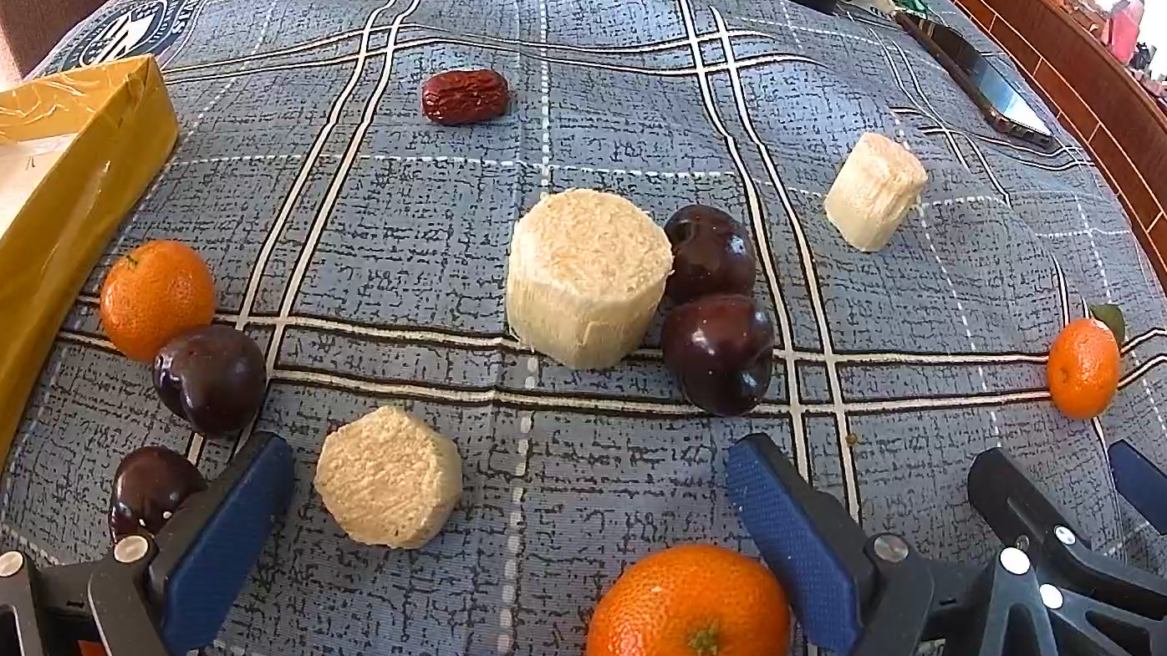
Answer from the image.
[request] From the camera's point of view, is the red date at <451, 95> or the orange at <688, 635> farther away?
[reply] red date
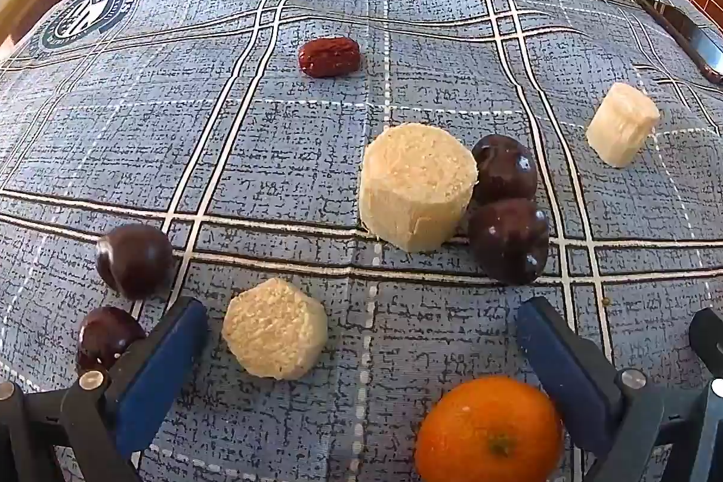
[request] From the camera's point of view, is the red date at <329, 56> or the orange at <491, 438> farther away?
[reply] red date
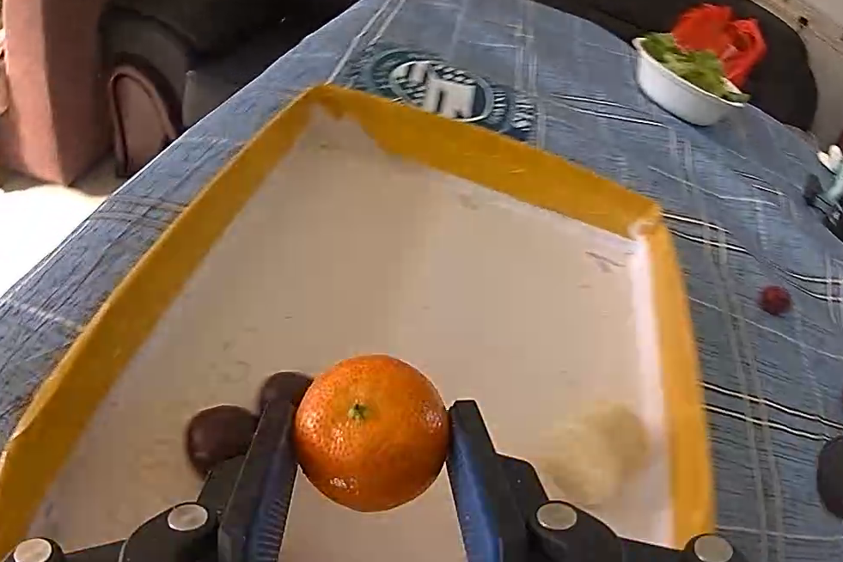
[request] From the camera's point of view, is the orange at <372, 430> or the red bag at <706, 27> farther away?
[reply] red bag
